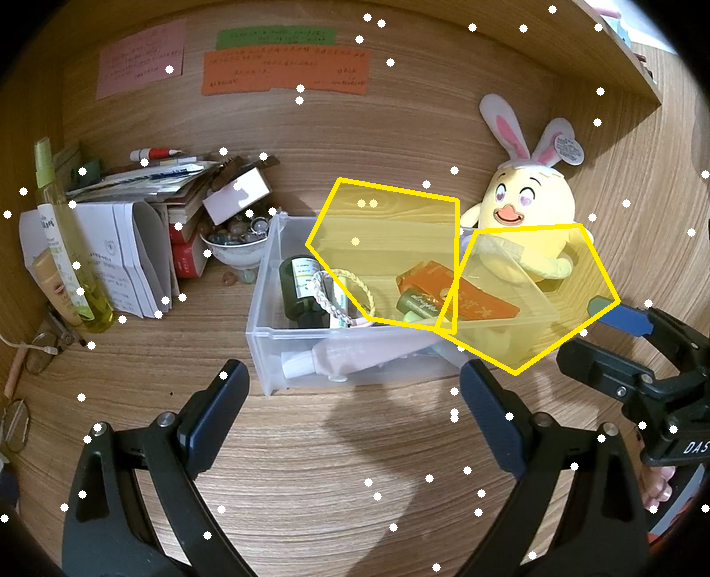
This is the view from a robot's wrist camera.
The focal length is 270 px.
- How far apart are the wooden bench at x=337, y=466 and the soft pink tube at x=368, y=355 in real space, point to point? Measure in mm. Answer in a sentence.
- It comes to 85mm.
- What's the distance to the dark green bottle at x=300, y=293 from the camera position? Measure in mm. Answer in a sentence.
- I'd say 230mm.
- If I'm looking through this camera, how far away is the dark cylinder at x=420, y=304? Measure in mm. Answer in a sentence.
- Its depth is about 259mm.
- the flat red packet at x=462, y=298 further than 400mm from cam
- no
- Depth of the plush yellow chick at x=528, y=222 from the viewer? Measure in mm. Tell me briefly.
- 288mm, roughly.
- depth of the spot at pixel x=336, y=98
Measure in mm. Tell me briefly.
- Depth: 281mm.
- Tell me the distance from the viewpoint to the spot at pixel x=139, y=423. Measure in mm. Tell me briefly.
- 150mm or so.
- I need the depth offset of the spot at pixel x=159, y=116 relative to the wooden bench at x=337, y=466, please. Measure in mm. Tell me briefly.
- About 72mm.
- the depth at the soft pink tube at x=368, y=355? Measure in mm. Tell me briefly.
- Roughly 185mm.
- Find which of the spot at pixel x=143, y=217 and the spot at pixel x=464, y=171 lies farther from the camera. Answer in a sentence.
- I'd go with the spot at pixel x=464, y=171.
